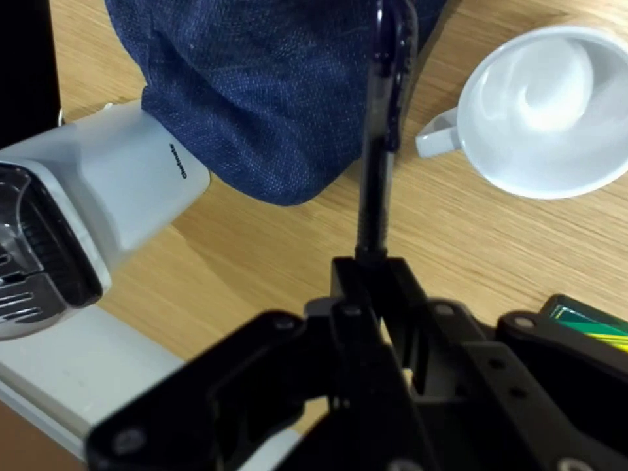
| the blue cloth at [256, 98] distance from lens | 38 cm |
| breadth of the mug at [554, 117] | 9 cm |
| the dark pen at [381, 130] camera range | 15 cm |
